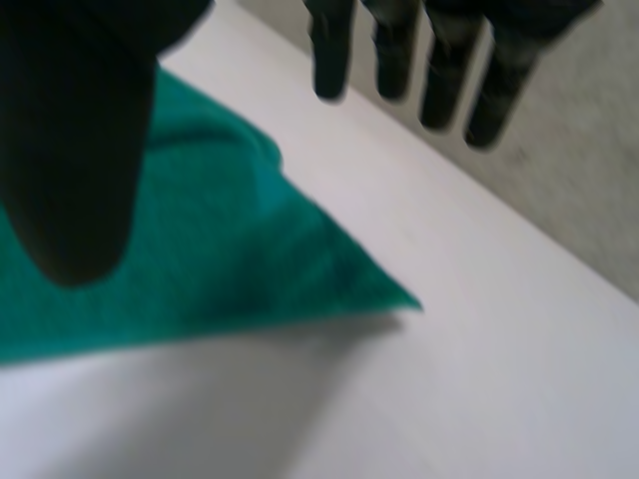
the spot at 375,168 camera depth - 0.534 m
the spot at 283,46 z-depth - 0.756 m
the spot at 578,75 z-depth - 0.558 m
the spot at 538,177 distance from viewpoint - 0.621 m
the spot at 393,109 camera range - 0.722 m
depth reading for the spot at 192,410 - 0.233 m
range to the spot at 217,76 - 0.521 m
